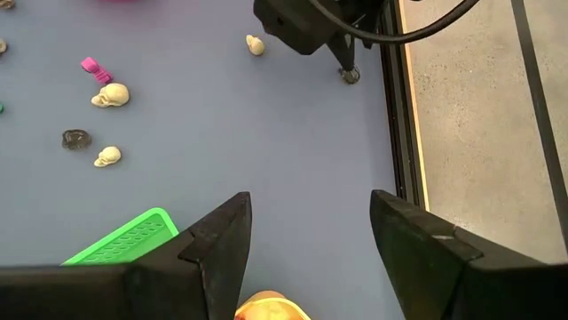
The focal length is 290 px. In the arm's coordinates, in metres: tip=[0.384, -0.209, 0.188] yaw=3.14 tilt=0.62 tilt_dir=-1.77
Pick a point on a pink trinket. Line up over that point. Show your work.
Pink trinket: at (103, 76)
Where the gripper would land: (266, 221)
Gap right in the image ≈ -0.161 m
Gap up in the image ≈ 0.134 m
Image right, in the arm's axes = (cos(yaw), sin(yaw)) = (cos(3.14), sin(3.14)) = (-1.000, 0.002)
Image up, in the arm's axes = (-sin(yaw), cos(yaw)) = (-0.002, -1.000)
Move = gap right × image right + gap up × image up = -0.161 × (-1.000, 0.002) + 0.134 × (-0.002, -1.000) = (0.161, -0.134) m
New position = tip + move = (0.384, -0.209) + (0.161, -0.134) = (0.545, -0.343) m
Distance to move = √(0.161² + (-0.134)²) = 0.209 m
Lined up before the move (within 0.02 m)? 0.209 ≥ 0.02, so no
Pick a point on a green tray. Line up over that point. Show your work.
Green tray: at (140, 236)
Where the gripper would land: (266, 221)
Gap right in the image ≈ -0.110 m
Gap up in the image ≈ -0.013 m
Image right, in the arm's axes = (cos(yaw), sin(yaw)) = (cos(3.14), sin(3.14)) = (-1.000, 0.002)
Image up, in the arm's axes = (-sin(yaw), cos(yaw)) = (-0.002, -1.000)
Move = gap right × image right + gap up × image up = -0.110 × (-1.000, 0.002) + (-0.013) × (-0.002, -1.000) = (0.110, 0.013) m
New position = tip + move = (0.384, -0.209) + (0.110, 0.013) = (0.494, -0.196) m
Distance to move = √(0.110² + 0.013²) = 0.111 m
Lined up before the move (within 0.02 m)? 0.111 ≥ 0.02, so no
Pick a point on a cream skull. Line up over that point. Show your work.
Cream skull: at (113, 96)
Where the gripper would land: (266, 221)
Gap right in the image ≈ -0.149 m
Gap up in the image ≈ 0.113 m
Image right, in the arm's axes = (cos(yaw), sin(yaw)) = (cos(3.14), sin(3.14)) = (-1.000, 0.002)
Image up, in the arm's axes = (-sin(yaw), cos(yaw)) = (-0.002, -1.000)
Move = gap right × image right + gap up × image up = -0.149 × (-1.000, 0.002) + 0.113 × (-0.002, -1.000) = (0.149, -0.113) m
New position = tip + move = (0.384, -0.209) + (0.149, -0.113) = (0.533, -0.322) m
Distance to move = √(0.149² + (-0.113)²) = 0.187 m
Lined up before the move (within 0.02 m)? 0.187 ≥ 0.02, so no
